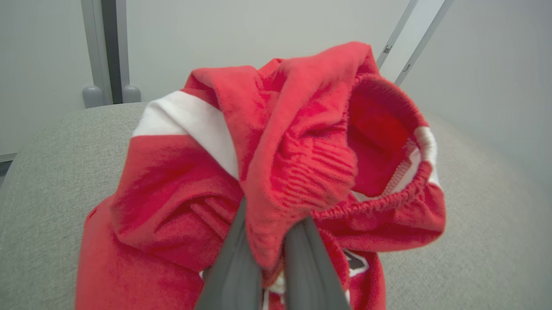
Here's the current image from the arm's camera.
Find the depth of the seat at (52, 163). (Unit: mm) Roughly 181 millimeters.
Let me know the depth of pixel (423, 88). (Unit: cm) The camera is 82.8 centimeters from pixel (423, 88).
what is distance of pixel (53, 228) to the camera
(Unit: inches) About 5.4 inches from the camera.
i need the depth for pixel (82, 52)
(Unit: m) Pixel (82, 52) sits about 0.412 meters away.
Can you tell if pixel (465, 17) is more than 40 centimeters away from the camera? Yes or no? Yes.
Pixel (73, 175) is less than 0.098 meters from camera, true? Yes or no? No.
